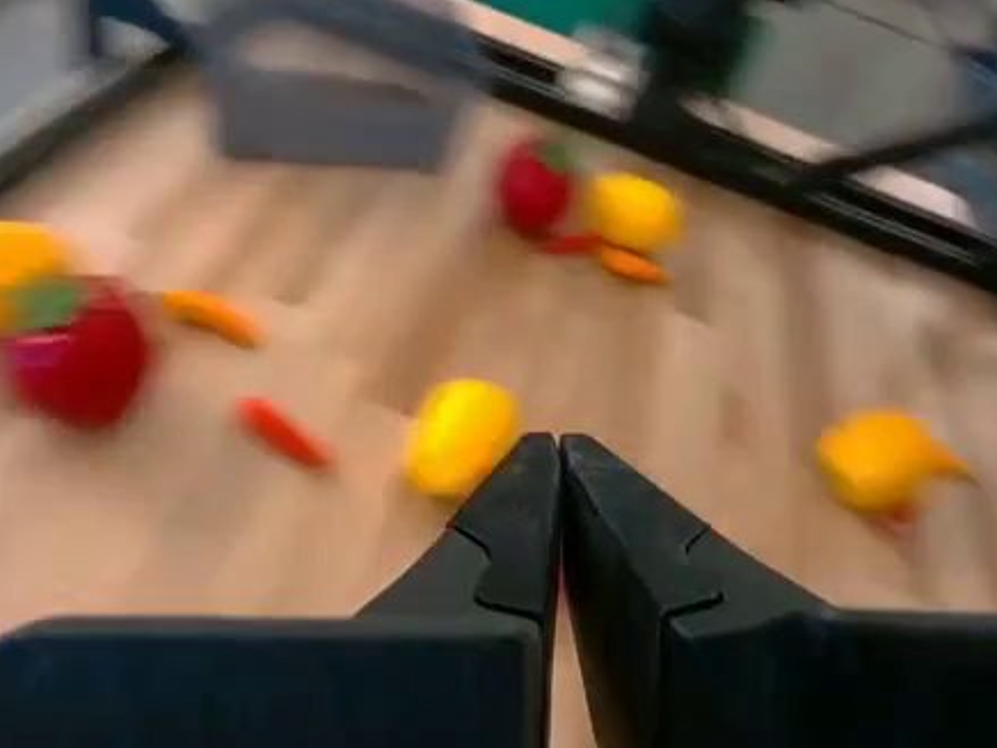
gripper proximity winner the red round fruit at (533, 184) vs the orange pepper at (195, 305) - the orange pepper
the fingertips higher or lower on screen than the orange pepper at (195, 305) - lower
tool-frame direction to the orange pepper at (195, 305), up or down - down
